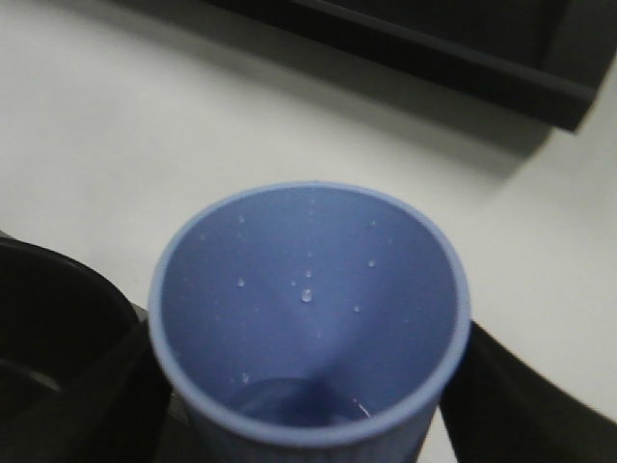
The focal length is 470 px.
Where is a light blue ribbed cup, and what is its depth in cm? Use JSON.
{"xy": [309, 303], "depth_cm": 14.5}
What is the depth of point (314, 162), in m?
0.423
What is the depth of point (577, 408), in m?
0.075
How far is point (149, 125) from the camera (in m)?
0.450
